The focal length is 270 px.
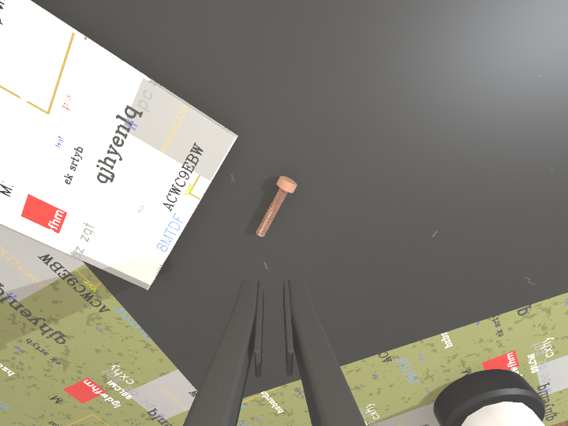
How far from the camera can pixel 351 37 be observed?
0.447 feet

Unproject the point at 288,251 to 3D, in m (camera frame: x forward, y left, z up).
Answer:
(0.185, -0.003, -0.026)

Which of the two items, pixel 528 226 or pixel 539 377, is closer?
pixel 528 226

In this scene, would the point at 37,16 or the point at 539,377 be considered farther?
the point at 539,377

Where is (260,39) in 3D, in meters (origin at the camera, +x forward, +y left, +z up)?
(0.135, 0.012, 0.088)

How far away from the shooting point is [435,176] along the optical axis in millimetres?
167

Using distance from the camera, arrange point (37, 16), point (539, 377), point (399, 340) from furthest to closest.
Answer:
point (539, 377) > point (399, 340) > point (37, 16)

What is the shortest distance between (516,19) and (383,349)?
234 mm

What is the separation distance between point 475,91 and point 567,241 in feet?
0.444

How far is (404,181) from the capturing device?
0.549 feet

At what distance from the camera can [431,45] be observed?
139 mm

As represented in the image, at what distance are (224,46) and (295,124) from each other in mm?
53

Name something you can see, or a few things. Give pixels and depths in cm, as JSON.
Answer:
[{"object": "bolt", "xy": [276, 202], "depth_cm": 16.2}, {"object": "book", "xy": [96, 148], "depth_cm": 14.4}]

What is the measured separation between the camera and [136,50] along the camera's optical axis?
0.135 m

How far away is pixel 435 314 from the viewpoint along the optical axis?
212 millimetres

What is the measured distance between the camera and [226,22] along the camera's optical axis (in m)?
0.132

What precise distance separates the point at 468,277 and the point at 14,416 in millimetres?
410

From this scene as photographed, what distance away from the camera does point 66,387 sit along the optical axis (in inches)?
9.10
